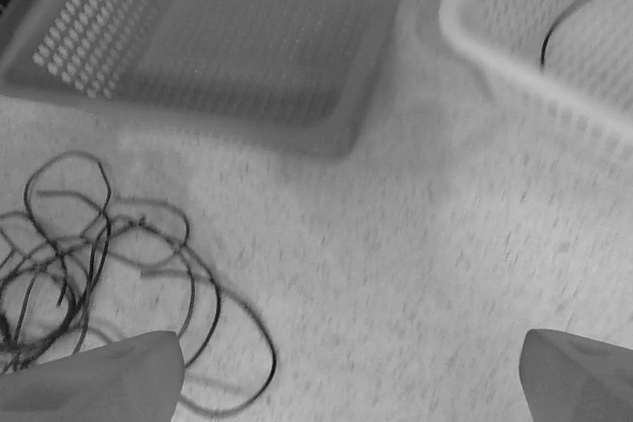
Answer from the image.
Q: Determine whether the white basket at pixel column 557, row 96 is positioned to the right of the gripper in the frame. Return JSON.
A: {"value": true}
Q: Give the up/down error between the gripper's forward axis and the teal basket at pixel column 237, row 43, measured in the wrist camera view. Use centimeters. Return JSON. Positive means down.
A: {"down_cm": -2.1}
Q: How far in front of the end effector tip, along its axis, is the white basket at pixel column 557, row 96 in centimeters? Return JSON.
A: {"value_cm": 16.6}
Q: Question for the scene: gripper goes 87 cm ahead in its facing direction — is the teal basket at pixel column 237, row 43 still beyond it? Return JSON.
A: {"value": false}
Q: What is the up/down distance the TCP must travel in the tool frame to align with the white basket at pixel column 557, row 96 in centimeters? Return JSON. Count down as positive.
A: {"down_cm": -2.0}
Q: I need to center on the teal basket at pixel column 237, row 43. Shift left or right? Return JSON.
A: {"value": "left"}
